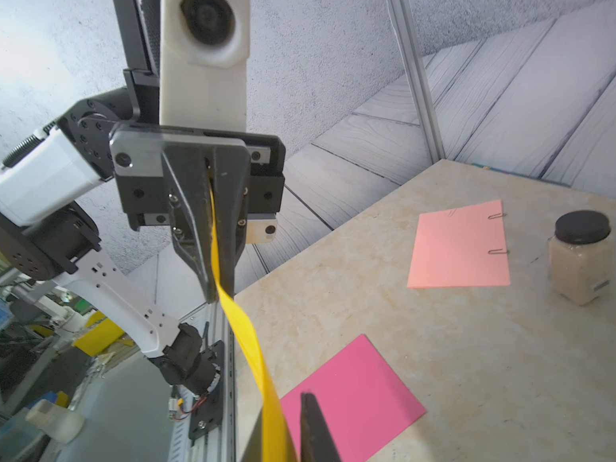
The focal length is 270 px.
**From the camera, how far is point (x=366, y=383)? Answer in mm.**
388

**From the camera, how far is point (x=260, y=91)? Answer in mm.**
632

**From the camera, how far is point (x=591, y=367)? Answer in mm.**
297

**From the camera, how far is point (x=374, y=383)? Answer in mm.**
383

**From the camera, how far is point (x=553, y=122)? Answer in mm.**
496

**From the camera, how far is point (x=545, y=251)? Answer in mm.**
421

